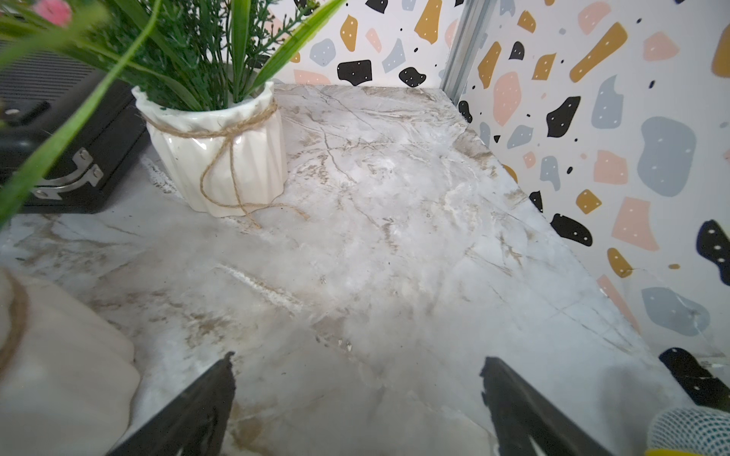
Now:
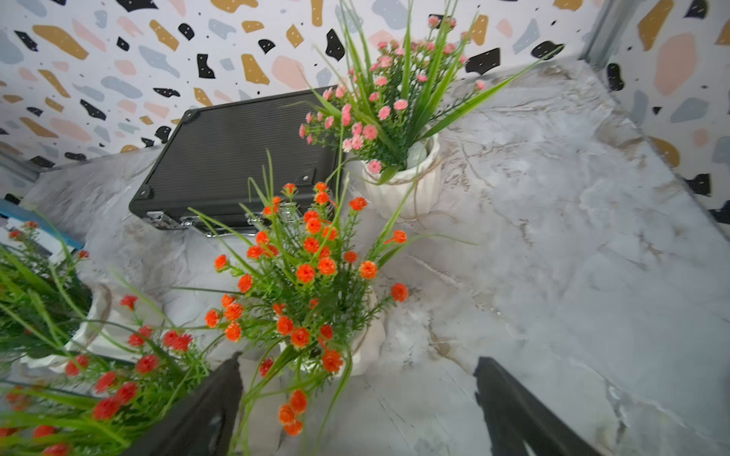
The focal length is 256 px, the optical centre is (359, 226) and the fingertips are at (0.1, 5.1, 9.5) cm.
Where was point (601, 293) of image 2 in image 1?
[472, 305]
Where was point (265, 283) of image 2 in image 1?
out of view
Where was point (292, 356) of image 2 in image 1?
out of view
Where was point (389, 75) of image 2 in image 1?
out of view
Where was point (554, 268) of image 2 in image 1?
[421, 276]
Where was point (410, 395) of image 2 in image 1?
out of view
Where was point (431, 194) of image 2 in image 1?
[265, 171]
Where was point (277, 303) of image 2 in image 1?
out of view
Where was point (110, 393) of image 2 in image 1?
out of view
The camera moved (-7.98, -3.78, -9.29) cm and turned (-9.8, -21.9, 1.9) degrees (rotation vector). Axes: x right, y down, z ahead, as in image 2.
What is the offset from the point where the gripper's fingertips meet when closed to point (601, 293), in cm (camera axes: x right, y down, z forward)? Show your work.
In image 1: (472, 305)
Lens distortion: small
Corrected for the turn = (472, 305) rotated by (9.8, 21.9, -1.9) degrees = (615, 268)
Shift in y = 268 - 293 = -25 px
Pixels from centre = 268 - 226 = 42 px
Depth = (focal length * move down - pixels from centre * move ahead) / shift = (256 * (-3.78) - 42 * (-9.29)) / (-25) = (-967.68 - (-390.18)) / (-25) = -577.5 / (-25) = 23.1 cm
Right of the camera: about 21.9 cm
Down from the camera: about 5.6 cm
From the fingertips = (right, down, depth) - fingertips = (21.9, 5.6, 23.1) - (0.1, 5.1, 9.5) = (21.8, 0.5, 13.6) cm
Between the fingers? no
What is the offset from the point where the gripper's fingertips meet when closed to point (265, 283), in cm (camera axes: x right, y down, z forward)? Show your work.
In image 1: out of view, so can't triangulate
Depth: about 14.9 cm
Right of the camera: about -5.5 cm
Down from the camera: about 3.1 cm
From the fingertips = (right, down, depth) - fingertips = (-5.5, 3.1, 14.9) - (0.1, 5.1, 9.5) = (-5.6, -2.0, 5.4) cm
Between the fingers? no
